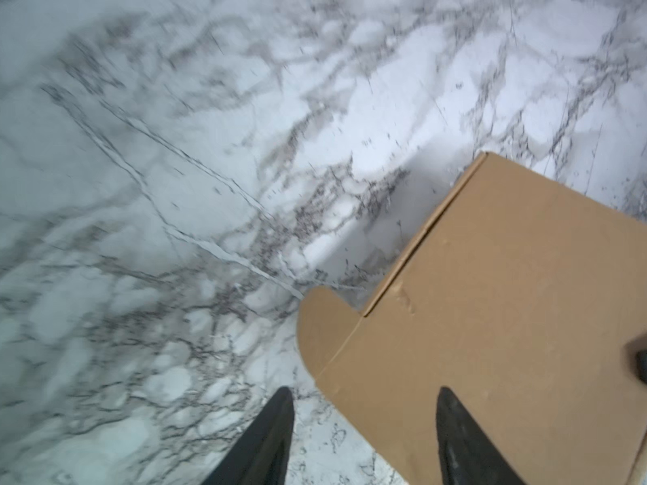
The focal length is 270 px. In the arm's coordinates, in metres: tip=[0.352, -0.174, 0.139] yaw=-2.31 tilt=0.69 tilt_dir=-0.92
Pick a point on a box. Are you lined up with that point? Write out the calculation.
Box: pixel (519, 302)
Spot straight below the gripper: (340, 362)
Error right in the image ≈ 0.108 m
Error up in the image ≈ 0.034 m
Image right, in the arm's axes = (cos(yaw), sin(yaw)) = (cos(-2.31), sin(-2.31)) = (-0.674, -0.739)
Image up, in the arm's axes = (-sin(yaw), cos(yaw)) = (0.739, -0.674)
Move = error right · image right + error up · image up = 0.108 · (-0.674, -0.739) + 0.034 · (0.739, -0.674) = (-0.048, -0.103) m
New position = tip + move = (0.352, -0.174) + (-0.048, -0.103) = (0.304, -0.277) m
Distance to move = √((-0.048)² + (-0.103)²) = 0.114 m
Lined up (within 0.02 m)? 0.114 ≥ 0.02, so no
